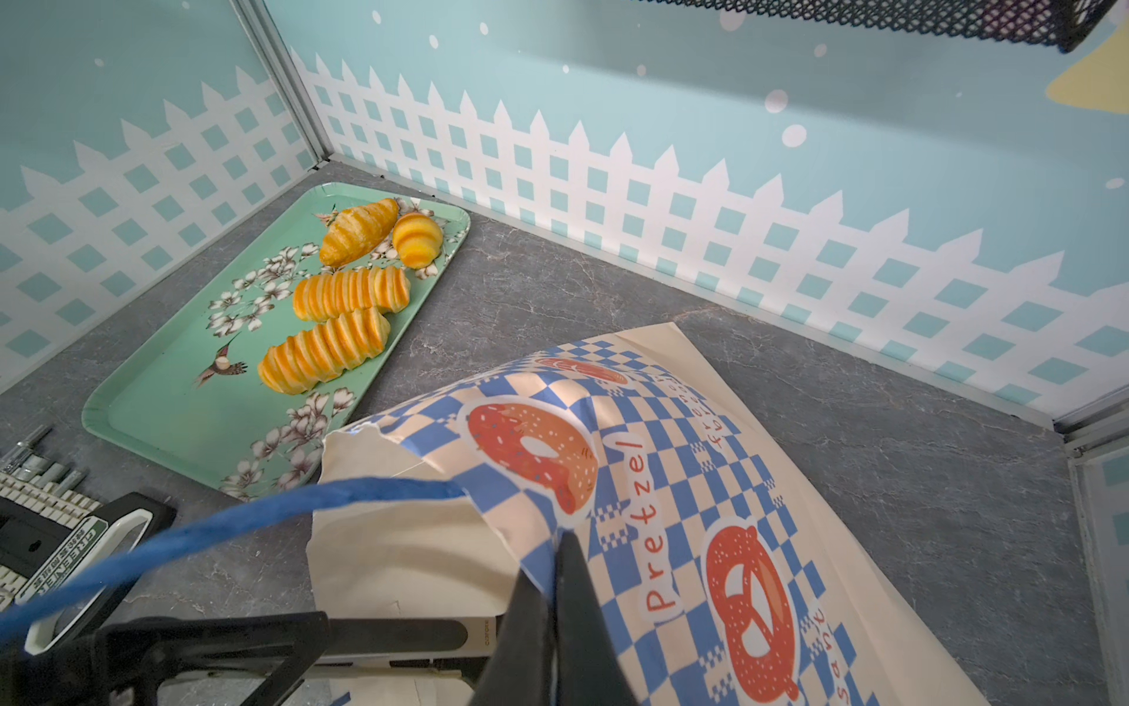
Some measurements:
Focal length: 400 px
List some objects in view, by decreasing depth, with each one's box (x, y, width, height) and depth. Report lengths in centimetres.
1. yellow bread roll: [319, 198, 80, 69], 57.0 cm
2. yellow bread roll: [392, 213, 51, 56], 56.3 cm
3. yellow bread roll: [292, 267, 118, 54], 50.2 cm
4. green floral tray: [82, 183, 388, 317], 46.8 cm
5. yellow bread roll: [258, 308, 132, 87], 45.1 cm

